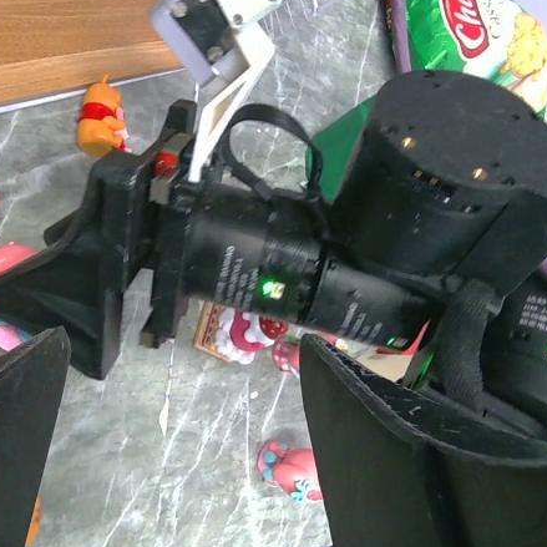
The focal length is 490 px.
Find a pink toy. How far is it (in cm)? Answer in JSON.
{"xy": [243, 333], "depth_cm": 33.8}
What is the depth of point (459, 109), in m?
0.153
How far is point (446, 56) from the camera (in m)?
0.507
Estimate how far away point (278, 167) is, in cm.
44.0
